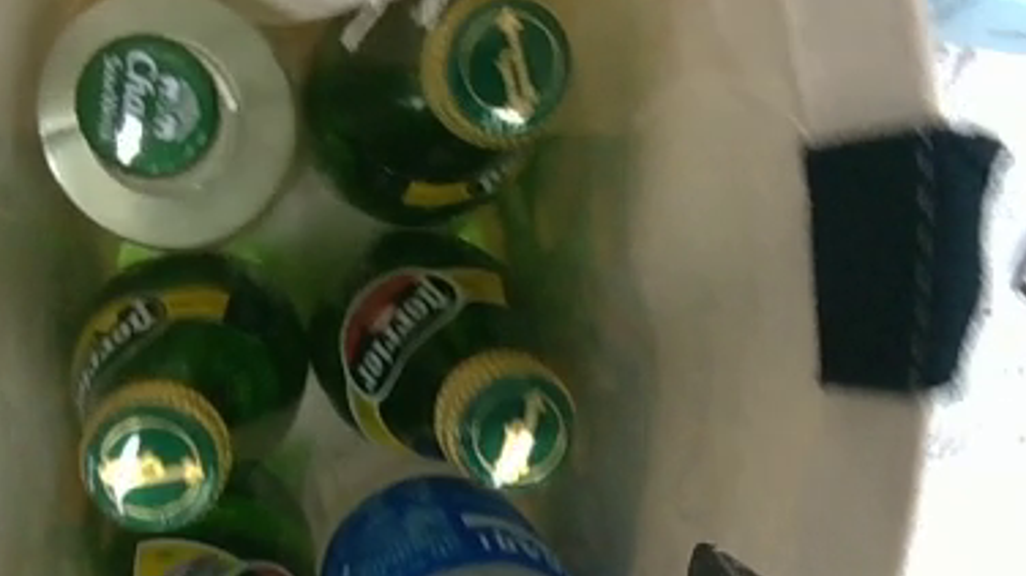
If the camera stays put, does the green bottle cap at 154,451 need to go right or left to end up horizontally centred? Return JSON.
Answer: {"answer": "right"}
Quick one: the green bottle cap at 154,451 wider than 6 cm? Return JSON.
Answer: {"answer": false}
